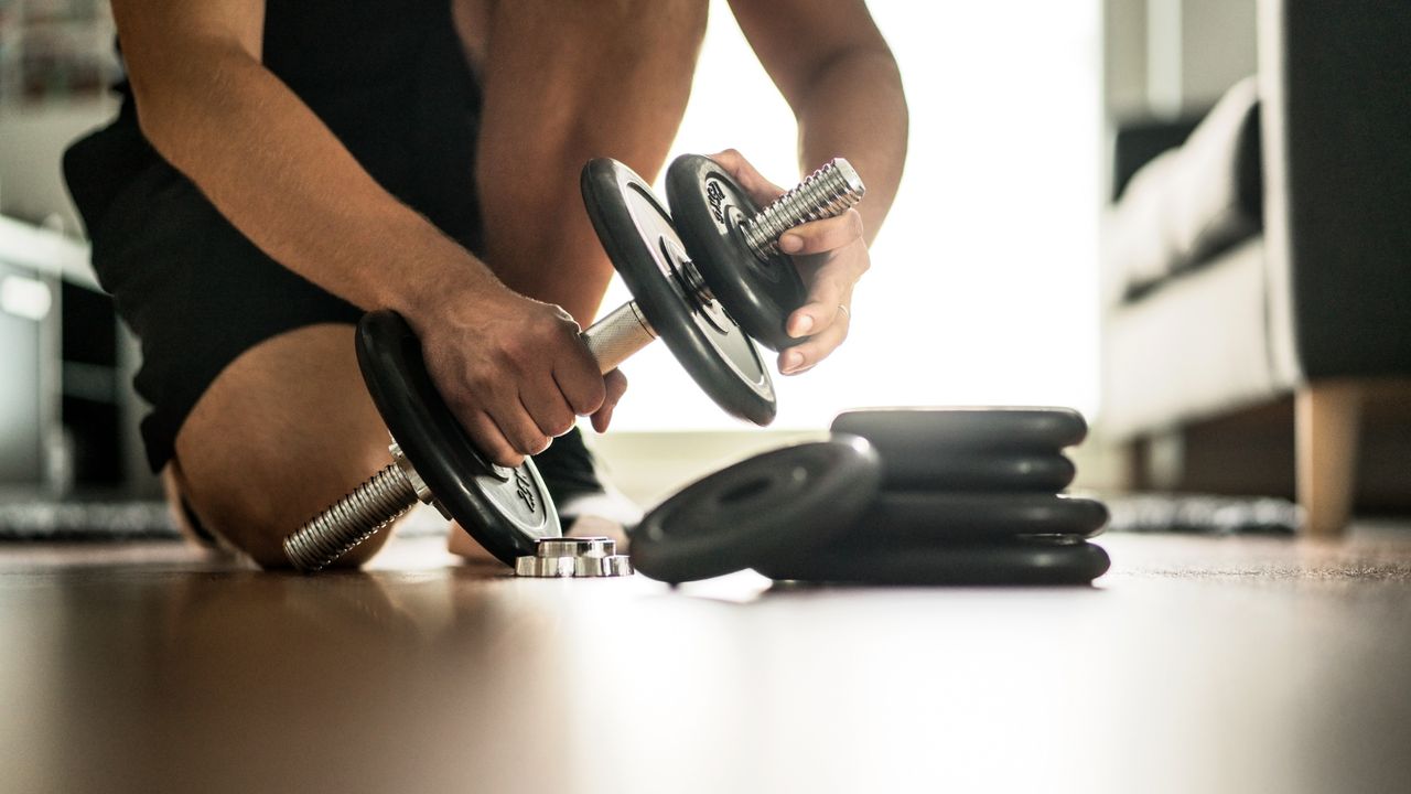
the black weight plate at (948, 566) depth value: 1.0 m.
distance from the dumbbell at (610, 342) to the black weight plate at (948, 566): 0.2 m.
depth to the dumbbell at (610, 342): 1.0 m.
estimated depth of point (546, 261): 1.4 m.
point (141, 21) distance to camera: 1.2 m.
distance camera to point (677, 21): 1.3 m.
real distance point (208, 453) to point (546, 261): 0.3 m.
